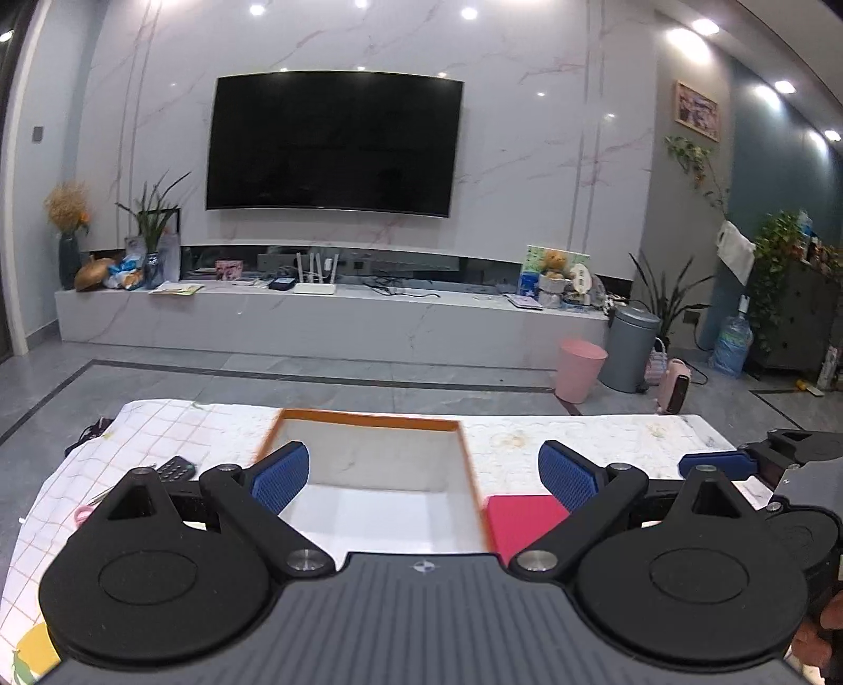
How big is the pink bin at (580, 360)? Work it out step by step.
True size ~ 27.7 cm
Opposite edges: (563, 400), (587, 341)
Size in pixels = sqrt((587 - 563)**2 + (400 - 341)**2) = 64 px
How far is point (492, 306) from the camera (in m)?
1.800
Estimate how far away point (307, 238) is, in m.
1.802
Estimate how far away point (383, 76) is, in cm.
144.9
